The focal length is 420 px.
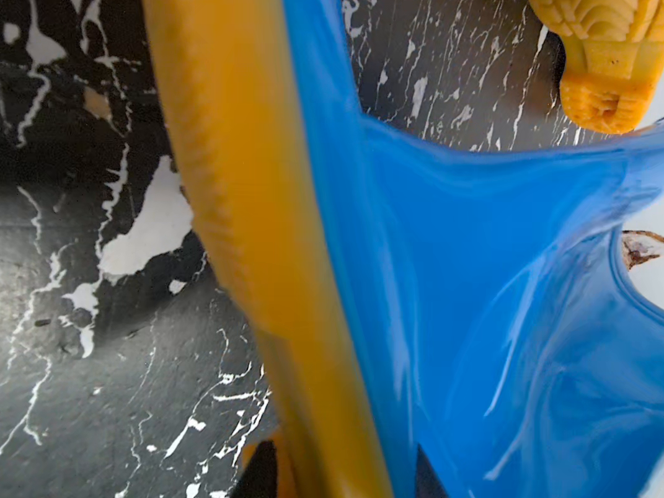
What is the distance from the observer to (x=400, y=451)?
0.084m

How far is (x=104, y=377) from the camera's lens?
0.153 m

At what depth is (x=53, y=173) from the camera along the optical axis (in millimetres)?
118

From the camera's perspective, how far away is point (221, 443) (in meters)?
0.210

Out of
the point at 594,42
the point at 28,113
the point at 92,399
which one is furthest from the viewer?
the point at 594,42

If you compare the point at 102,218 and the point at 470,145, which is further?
the point at 470,145

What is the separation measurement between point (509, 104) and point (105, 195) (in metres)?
0.263

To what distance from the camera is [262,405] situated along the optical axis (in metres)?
0.221

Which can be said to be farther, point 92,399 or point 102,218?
point 92,399

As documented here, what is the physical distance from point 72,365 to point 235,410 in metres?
0.084

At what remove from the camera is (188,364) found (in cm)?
17.7

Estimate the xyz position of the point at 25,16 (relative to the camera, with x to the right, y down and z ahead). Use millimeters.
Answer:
(-75, -54, 101)

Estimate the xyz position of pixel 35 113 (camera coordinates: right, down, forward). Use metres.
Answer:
(-0.078, -0.034, 0.110)

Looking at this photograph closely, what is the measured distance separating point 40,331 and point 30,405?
0.026 m

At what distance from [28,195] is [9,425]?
0.237 feet

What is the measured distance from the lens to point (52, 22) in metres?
0.105

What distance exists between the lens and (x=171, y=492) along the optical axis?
0.198 meters

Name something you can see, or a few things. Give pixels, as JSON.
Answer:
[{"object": "boot", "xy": [498, 317]}]
